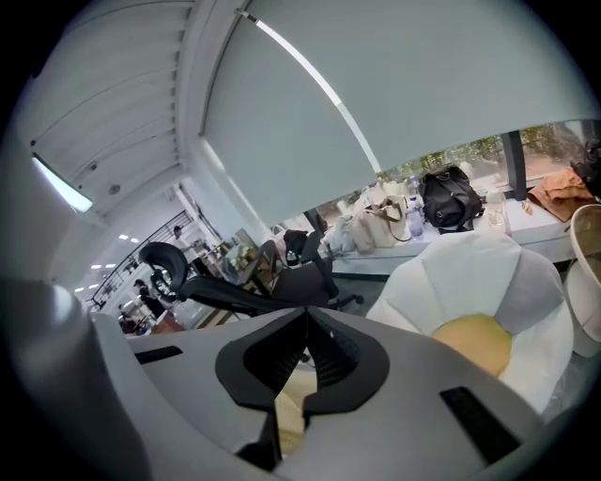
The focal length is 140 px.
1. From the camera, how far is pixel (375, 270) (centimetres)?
106.2cm.
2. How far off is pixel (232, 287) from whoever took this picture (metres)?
0.362m.
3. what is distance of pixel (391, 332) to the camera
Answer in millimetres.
67mm.
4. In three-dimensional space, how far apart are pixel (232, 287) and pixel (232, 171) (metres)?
1.919m.
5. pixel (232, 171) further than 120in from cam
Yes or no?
No.
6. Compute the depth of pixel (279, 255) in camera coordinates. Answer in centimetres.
164.3cm.
